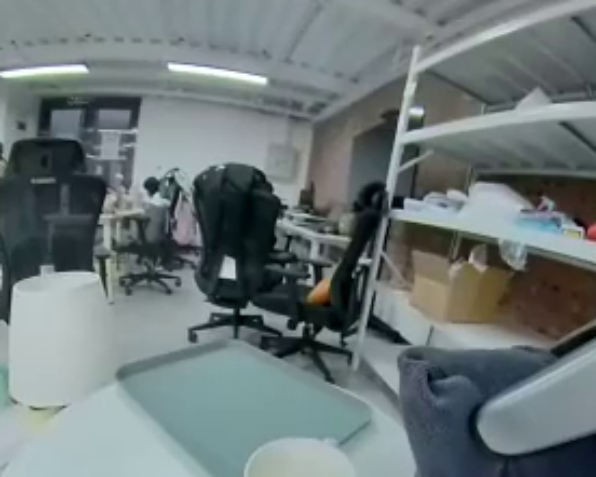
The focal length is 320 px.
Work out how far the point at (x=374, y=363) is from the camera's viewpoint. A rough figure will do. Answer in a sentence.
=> The estimated depth of the point at (x=374, y=363) from the camera is 1.7 m.
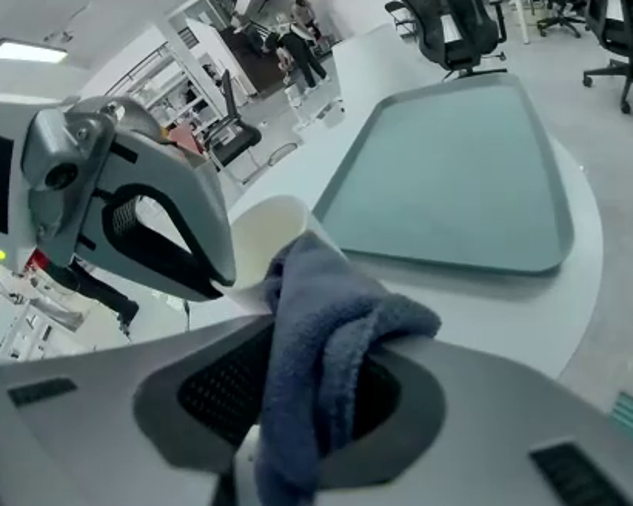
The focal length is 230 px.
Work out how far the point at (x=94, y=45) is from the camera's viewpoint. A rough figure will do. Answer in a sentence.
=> The estimated depth of the point at (x=94, y=45) from the camera is 1.5 m.
